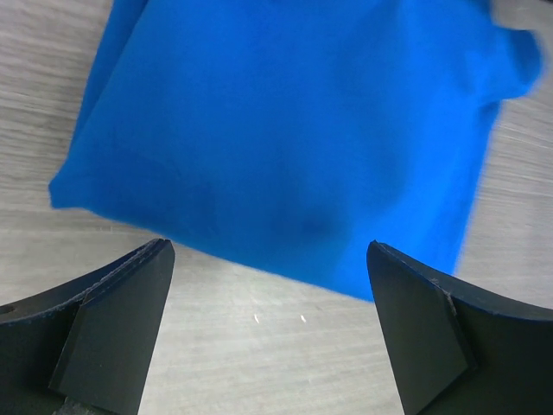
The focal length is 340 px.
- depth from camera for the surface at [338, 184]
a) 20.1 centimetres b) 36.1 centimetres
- a
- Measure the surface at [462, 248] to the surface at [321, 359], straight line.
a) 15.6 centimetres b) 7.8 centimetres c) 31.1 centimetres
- a
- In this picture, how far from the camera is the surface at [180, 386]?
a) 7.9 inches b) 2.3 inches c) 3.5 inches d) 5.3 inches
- a
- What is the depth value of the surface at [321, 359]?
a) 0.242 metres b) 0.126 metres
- a
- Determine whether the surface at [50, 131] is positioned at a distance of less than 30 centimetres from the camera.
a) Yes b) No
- a
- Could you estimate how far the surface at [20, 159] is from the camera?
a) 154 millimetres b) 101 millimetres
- a
